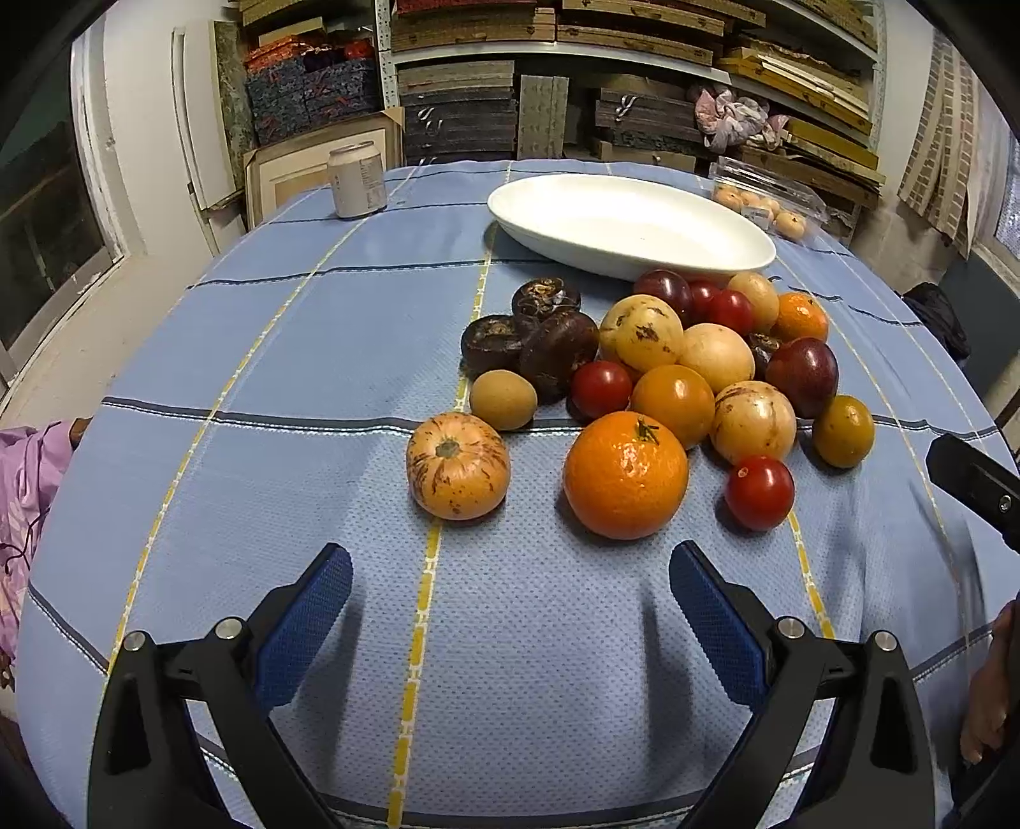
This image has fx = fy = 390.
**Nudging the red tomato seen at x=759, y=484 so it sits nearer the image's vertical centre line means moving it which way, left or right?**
Left

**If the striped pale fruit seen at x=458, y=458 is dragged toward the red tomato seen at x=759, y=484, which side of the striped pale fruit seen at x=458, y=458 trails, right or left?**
Left

